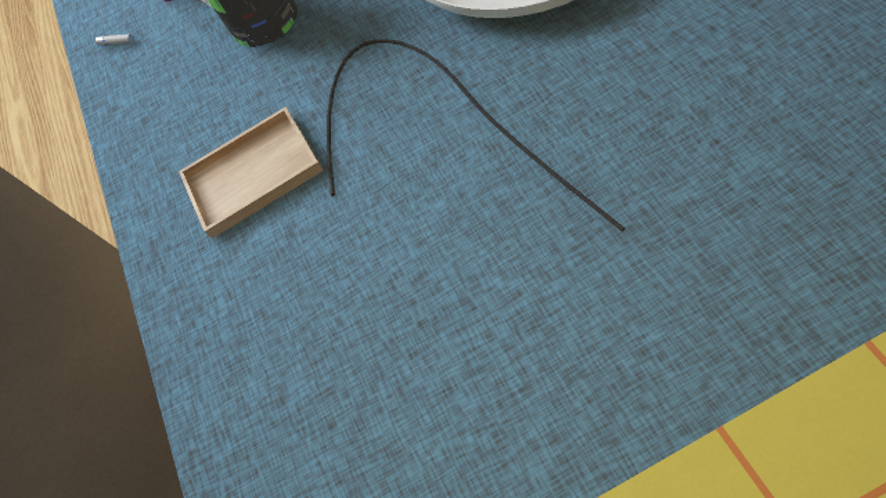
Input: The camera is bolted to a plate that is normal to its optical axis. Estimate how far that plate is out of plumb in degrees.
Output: 59
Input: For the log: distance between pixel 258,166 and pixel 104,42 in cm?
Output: 28.8
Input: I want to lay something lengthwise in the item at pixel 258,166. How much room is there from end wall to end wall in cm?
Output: 11.0
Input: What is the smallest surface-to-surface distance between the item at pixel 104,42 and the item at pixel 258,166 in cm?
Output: 21.8
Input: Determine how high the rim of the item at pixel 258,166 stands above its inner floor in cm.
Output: 1.0
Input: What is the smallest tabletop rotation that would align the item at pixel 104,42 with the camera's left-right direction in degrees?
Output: 8
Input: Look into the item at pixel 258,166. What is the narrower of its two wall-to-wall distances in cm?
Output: 7.3
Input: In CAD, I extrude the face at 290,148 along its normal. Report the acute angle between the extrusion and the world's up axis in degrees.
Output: 0
